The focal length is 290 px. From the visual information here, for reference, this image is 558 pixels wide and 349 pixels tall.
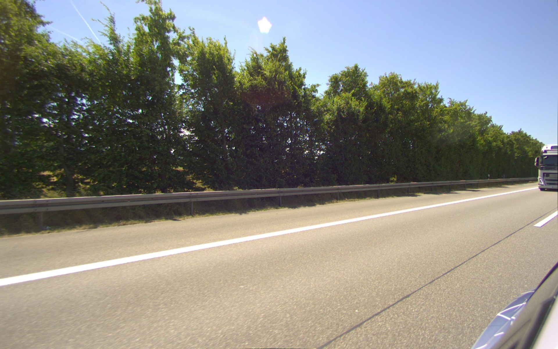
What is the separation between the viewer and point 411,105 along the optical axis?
25.5 m

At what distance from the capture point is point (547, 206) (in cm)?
1239

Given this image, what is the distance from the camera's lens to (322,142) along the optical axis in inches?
732

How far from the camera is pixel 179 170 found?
41.0ft

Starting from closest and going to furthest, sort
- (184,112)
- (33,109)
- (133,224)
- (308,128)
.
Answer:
(133,224)
(33,109)
(184,112)
(308,128)

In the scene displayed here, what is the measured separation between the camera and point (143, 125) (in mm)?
10972

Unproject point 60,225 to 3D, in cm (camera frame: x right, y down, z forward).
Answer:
(-626, 152, 840)

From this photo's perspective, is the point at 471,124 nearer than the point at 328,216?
No

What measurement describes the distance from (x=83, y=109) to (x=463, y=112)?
4060cm

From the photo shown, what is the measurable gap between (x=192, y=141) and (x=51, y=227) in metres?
6.51

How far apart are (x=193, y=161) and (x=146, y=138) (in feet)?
8.20

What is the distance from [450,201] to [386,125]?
343 inches

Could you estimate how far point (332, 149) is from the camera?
1838 centimetres

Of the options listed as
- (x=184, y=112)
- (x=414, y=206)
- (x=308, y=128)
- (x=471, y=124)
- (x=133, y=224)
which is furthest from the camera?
(x=471, y=124)

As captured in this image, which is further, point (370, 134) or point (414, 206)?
point (370, 134)

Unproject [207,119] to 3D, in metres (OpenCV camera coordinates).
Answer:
(-3.26, -2.40, 13.94)

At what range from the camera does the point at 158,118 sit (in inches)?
449

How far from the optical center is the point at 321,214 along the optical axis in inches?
383

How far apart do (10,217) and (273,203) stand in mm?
9833

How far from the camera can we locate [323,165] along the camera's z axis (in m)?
18.2

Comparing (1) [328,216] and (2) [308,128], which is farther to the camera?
(2) [308,128]

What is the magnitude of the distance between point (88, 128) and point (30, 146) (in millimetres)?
1745

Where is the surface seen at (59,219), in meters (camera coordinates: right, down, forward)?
(-6.84, 1.47, 9.15)
